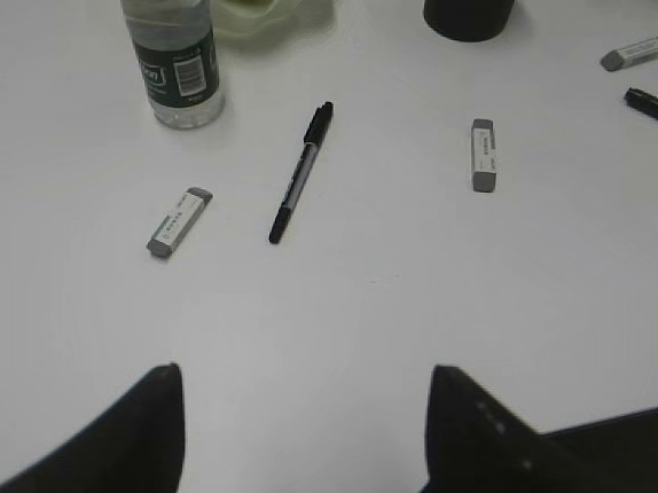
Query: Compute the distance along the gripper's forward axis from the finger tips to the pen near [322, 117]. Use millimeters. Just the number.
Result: 357
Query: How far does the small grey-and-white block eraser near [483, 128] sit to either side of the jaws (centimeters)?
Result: right by 14.4
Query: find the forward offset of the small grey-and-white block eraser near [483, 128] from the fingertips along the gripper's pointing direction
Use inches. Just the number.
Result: 13.6
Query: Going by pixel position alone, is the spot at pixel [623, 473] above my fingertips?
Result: no
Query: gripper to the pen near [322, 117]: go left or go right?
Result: right
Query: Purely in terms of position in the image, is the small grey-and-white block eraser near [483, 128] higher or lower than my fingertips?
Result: higher
